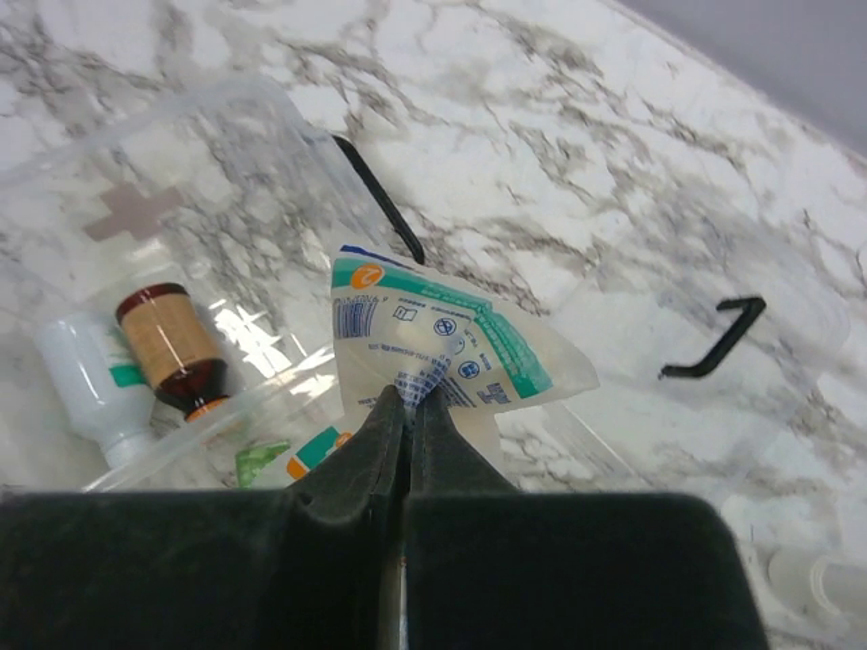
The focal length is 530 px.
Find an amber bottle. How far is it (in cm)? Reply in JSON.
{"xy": [179, 355], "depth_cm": 31.7}
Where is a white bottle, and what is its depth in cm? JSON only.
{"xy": [100, 385], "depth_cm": 30.7}
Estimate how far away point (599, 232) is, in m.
0.42
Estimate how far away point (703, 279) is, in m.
0.41
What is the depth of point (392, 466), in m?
0.09
